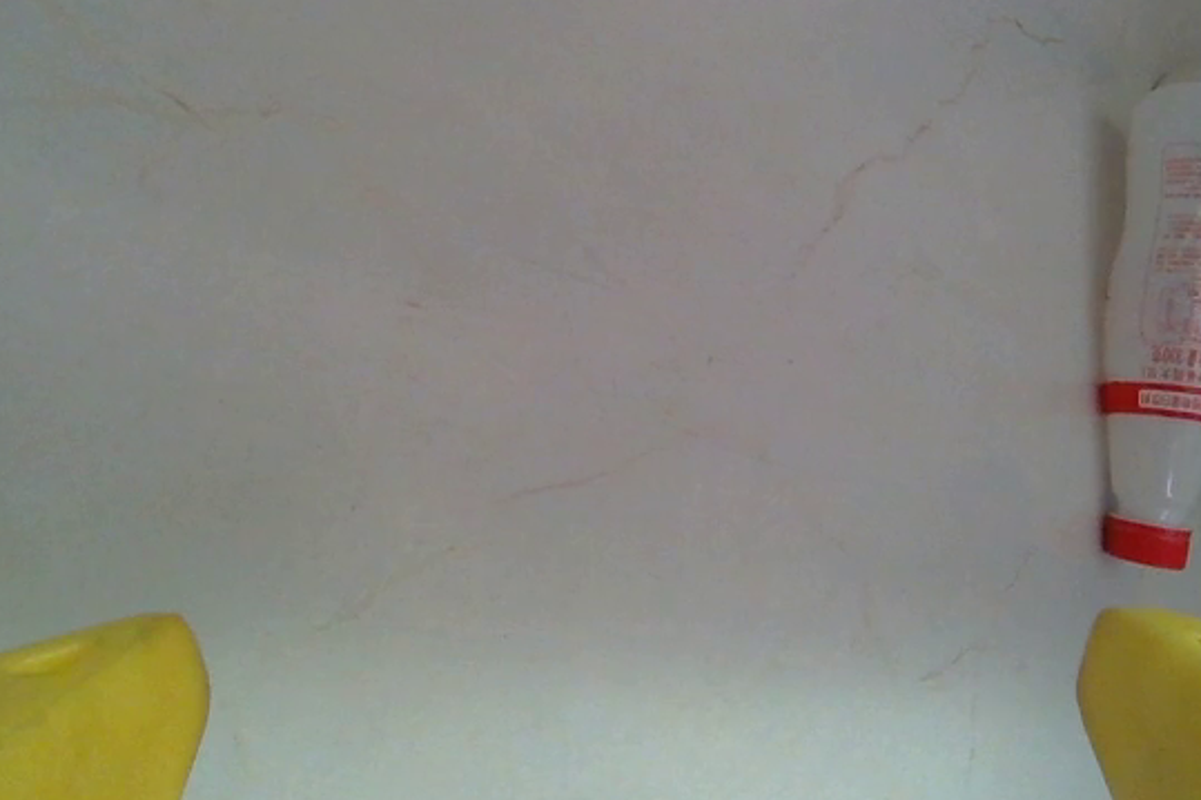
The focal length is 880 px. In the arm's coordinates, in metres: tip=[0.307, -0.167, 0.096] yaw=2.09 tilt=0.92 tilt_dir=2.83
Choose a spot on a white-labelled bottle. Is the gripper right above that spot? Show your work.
White-labelled bottle: pixel (1186, 281)
Going straight down, the gripper lands at: (321, 574)
Gap right in the image ≈ 0.332 m
Gap up in the image ≈ 0.081 m
Image right, in the arm's axes = (cos(yaw), sin(yaw)) = (cos(2.09), sin(2.09)) = (-0.496, 0.868)
Image up, in the arm's axes = (-sin(yaw), cos(yaw)) = (-0.868, -0.496)
Move = gap right * image right + gap up * image up = 0.332 * (-0.496, 0.868) + 0.081 * (-0.868, -0.496) = (-0.235, 0.248) m
Goal = tip + move = (0.307, -0.167) + (-0.235, 0.248) = (0.072, 0.081) m
Length of the move = sqrt((-0.235)^2 + 0.248^2) = 0.342 m
Lined up (within 0.02 m)? 0.342 >= 0.02, so no
